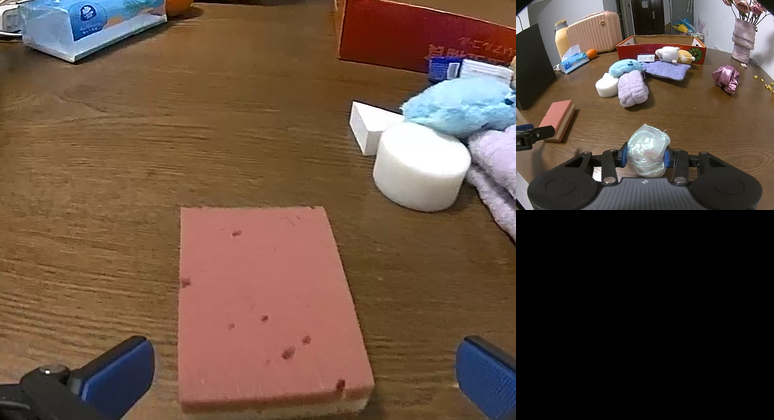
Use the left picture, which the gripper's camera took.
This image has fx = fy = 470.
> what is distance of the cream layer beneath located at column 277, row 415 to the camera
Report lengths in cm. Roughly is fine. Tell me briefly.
The depth of the cream layer beneath located at column 277, row 415 is 16 cm.
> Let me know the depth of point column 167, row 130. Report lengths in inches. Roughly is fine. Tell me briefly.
Relative to the camera, point column 167, row 130 sits at a depth of 13 in.
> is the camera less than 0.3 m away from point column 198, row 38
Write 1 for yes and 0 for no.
0
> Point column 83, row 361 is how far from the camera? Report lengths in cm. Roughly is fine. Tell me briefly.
The estimated depth of point column 83, row 361 from the camera is 19 cm.
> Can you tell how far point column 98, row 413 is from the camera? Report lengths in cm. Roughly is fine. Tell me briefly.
Point column 98, row 413 sits 8 cm from the camera.
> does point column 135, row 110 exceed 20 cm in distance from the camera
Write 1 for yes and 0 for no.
1
